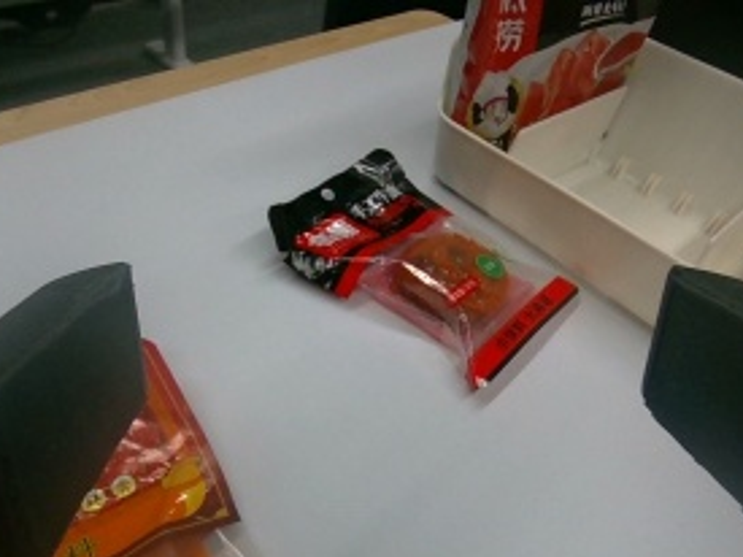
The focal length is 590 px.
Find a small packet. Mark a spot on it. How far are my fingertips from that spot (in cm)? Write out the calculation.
Where the fingertips would meet: at (385, 299), depth ≈ 10.8 cm
Small packet: at (368, 236), depth ≈ 33.2 cm
Forward = object depth − fingertip depth = 33.2 − 10.8 = 22.4 cm
Right of the fingertips ≈ 0.1 cm
Down from the fingertips ≈ -4.5 cm
Straight-line distance = √(forward² + right² + down²) = √(22.4² + 0.1² + (-4.5)²) = 22.8 cm
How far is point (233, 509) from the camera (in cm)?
22.5
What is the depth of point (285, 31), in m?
2.136
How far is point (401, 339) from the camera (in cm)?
30.3
